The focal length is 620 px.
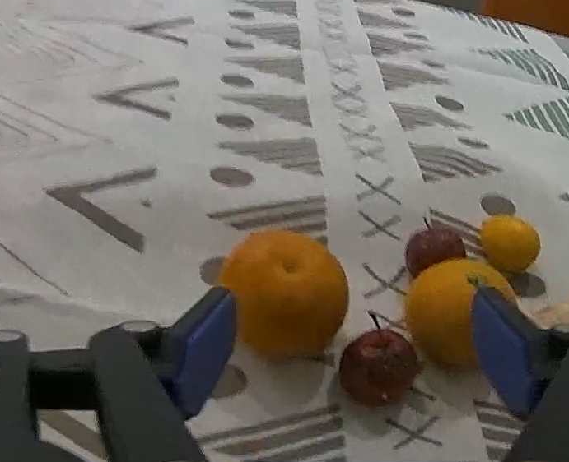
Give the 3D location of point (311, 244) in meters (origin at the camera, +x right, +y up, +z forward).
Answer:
(0.009, -0.004, 0.200)

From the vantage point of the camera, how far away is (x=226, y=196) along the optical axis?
0.819ft

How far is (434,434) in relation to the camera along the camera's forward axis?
189 mm

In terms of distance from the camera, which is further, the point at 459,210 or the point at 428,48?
the point at 428,48

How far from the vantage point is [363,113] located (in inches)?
12.63

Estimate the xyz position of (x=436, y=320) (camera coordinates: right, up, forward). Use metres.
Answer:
(0.051, -0.031, 0.201)

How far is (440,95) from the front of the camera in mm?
352

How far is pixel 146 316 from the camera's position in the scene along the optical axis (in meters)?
0.206

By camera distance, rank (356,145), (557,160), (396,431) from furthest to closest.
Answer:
1. (557,160)
2. (356,145)
3. (396,431)

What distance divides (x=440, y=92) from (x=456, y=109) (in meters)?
0.018

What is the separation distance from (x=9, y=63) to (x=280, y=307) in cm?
22.7

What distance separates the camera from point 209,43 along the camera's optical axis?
0.358 m

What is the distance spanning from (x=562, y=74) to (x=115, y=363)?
16.39 inches

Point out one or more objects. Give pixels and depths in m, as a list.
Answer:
- small wrinkled dark-red fruit (378, 367): 0.189 m
- large round orange (286, 293): 0.186 m

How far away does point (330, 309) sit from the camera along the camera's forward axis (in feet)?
0.628

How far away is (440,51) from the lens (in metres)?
0.404

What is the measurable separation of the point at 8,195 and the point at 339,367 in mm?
145

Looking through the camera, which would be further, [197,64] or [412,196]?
[197,64]
